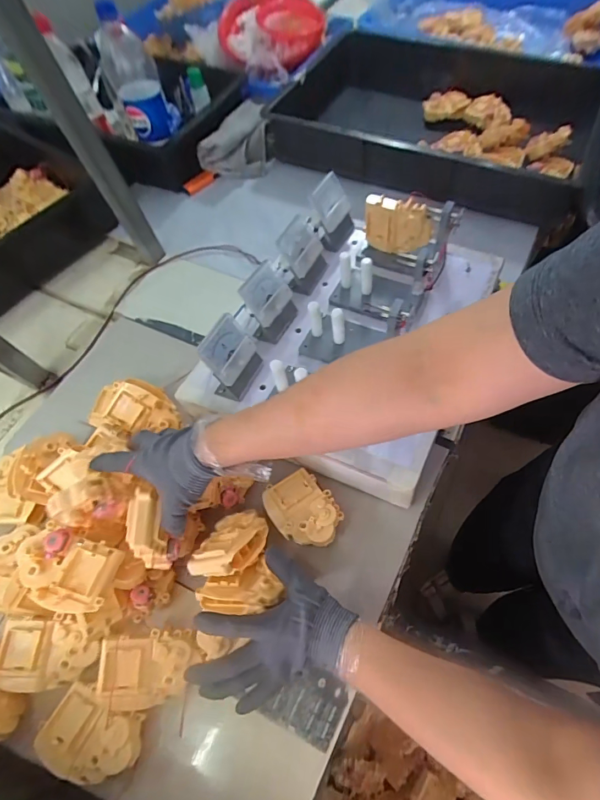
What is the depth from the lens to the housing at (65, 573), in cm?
39.7
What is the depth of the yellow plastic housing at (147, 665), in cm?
43.1
